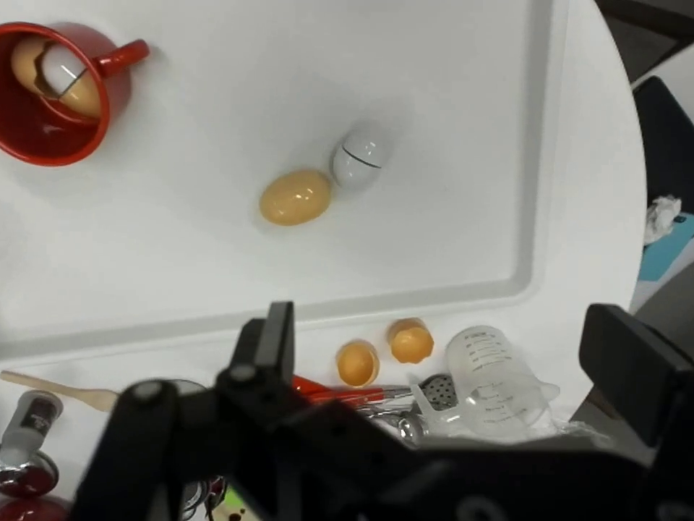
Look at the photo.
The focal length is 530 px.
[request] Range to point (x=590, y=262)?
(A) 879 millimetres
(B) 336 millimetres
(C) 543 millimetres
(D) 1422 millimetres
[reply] C
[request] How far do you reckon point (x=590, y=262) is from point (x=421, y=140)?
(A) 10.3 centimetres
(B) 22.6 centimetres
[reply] B
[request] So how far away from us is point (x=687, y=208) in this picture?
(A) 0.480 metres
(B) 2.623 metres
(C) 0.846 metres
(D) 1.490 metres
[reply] C
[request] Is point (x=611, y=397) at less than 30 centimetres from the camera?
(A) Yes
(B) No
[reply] A
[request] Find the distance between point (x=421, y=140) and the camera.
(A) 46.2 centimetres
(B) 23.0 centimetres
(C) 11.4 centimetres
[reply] A
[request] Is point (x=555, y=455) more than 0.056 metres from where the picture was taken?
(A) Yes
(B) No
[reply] A
